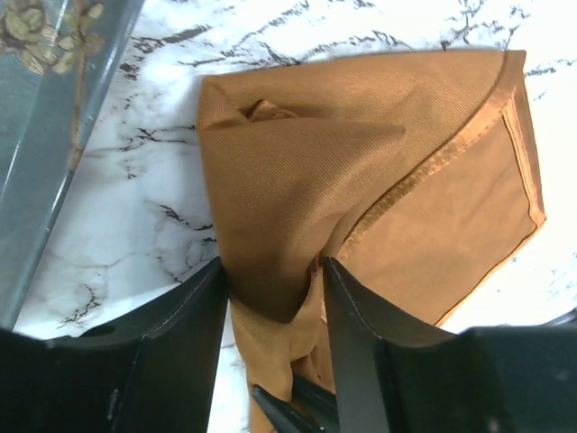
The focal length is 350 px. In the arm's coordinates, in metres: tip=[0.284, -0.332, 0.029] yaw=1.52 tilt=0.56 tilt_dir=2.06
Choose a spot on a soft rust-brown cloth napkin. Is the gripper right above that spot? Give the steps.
Soft rust-brown cloth napkin: pixel (381, 202)
Spot straight below the gripper: (275, 265)
Error right in the picture ~ 0.064 m
Error up in the picture ~ 0.008 m
Picture right, in the arm's axes = (cos(yaw), sin(yaw)) = (cos(1.52), sin(1.52)) = (0.051, 0.999)
Picture up, in the arm's axes = (-sin(yaw), cos(yaw)) = (-0.999, 0.051)
Move = error right * picture right + error up * picture up = 0.064 * (0.051, 0.999) + 0.008 * (-0.999, 0.051) = (-0.005, 0.064) m
New position = tip + move = (0.284, -0.332) + (-0.005, 0.064) = (0.279, -0.268) m
Distance to move = sqrt((-0.005)**2 + 0.064**2) = 0.064 m
Lined up (within 0.02 m)? 0.064 >= 0.02, so no
